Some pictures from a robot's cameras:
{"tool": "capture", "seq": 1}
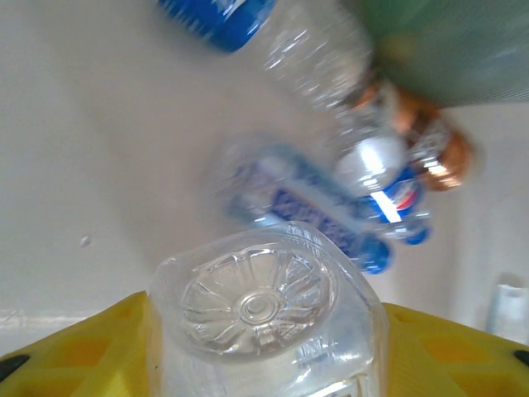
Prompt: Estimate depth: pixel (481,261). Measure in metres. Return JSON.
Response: {"result_m": 0.442}

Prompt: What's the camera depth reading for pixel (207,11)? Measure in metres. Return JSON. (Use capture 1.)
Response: {"result_m": 0.159}

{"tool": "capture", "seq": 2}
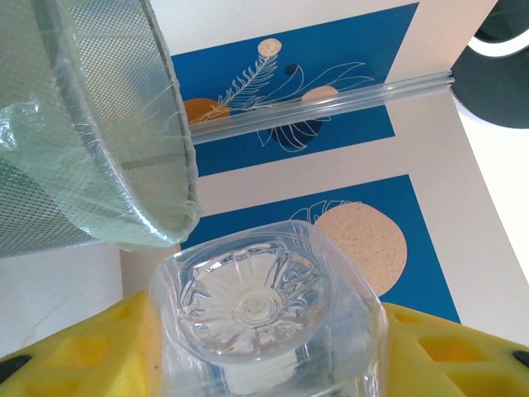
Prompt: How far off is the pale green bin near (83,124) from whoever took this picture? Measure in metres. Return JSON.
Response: {"result_m": 0.154}

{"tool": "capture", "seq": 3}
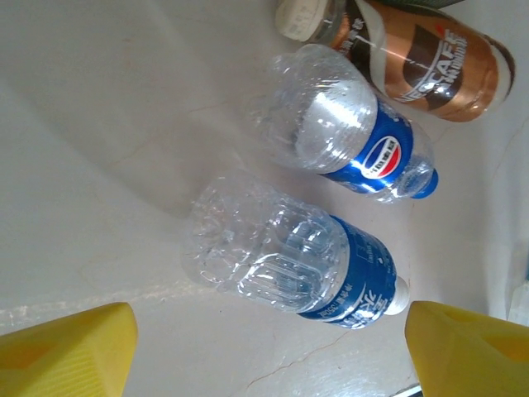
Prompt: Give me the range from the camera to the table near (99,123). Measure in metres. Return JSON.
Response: {"result_m": 0.159}

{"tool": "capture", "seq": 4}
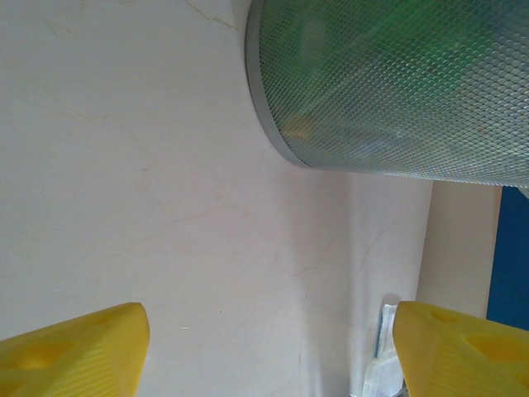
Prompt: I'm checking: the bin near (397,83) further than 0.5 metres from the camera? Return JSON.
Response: {"result": false}

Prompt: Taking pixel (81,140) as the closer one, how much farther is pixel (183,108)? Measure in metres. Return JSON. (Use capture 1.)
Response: {"result_m": 0.028}

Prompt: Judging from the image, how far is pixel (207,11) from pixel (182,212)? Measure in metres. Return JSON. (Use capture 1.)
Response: {"result_m": 0.117}

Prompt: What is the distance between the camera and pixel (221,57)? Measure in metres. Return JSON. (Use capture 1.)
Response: {"result_m": 0.215}

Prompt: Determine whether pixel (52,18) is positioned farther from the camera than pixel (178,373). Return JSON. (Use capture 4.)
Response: {"result": false}

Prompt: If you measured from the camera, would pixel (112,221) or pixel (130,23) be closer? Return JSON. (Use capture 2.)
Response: {"result": "pixel (112,221)"}

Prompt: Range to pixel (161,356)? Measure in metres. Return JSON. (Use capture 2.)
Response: {"result_m": 0.080}

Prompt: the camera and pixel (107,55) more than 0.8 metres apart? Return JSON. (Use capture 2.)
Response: {"result": false}

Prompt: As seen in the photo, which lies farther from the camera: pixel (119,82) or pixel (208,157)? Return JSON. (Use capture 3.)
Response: {"result": "pixel (208,157)"}

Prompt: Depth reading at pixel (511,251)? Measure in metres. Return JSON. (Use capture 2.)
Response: {"result_m": 0.766}

